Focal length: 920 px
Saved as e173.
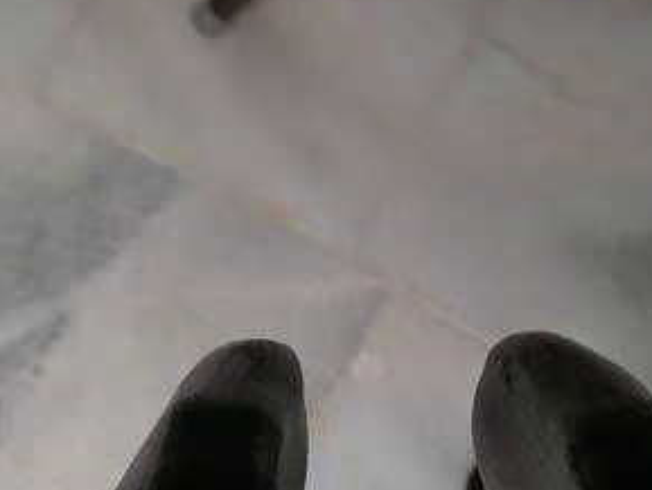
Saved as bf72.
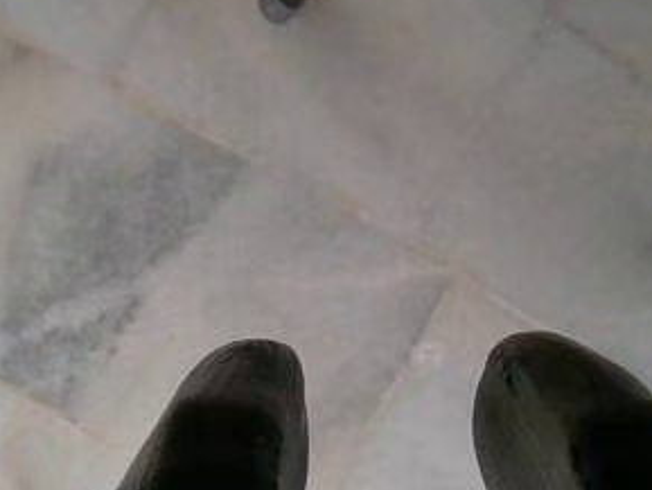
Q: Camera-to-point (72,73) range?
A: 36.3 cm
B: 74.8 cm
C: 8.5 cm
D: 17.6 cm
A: B
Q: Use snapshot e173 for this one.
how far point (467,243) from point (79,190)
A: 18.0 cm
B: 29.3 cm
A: B
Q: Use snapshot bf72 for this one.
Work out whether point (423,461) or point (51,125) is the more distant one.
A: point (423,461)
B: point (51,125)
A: B
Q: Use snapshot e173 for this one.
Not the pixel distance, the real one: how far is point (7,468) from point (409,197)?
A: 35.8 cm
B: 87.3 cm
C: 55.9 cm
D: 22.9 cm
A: A
